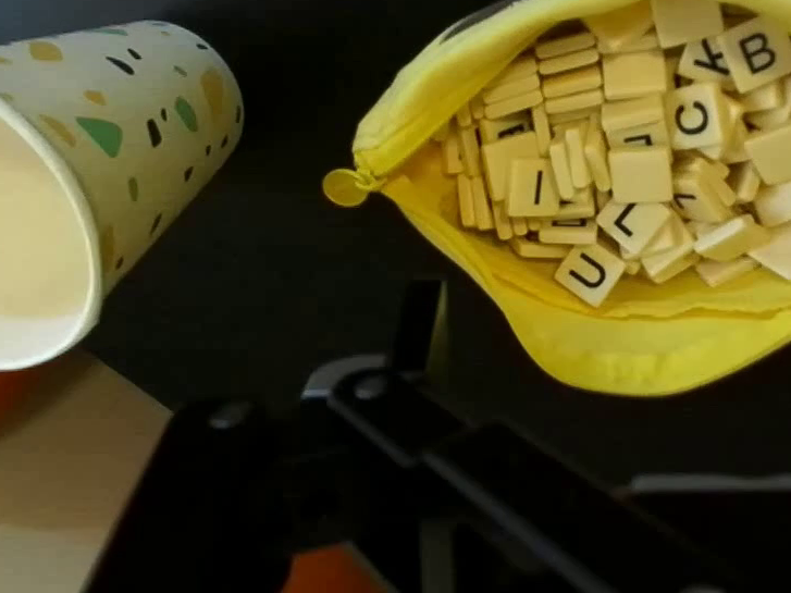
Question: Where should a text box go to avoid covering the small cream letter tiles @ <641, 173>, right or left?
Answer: Left.

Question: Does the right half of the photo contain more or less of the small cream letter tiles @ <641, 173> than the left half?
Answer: More.

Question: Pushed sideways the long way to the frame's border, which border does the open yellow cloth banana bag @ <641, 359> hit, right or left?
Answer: Left.

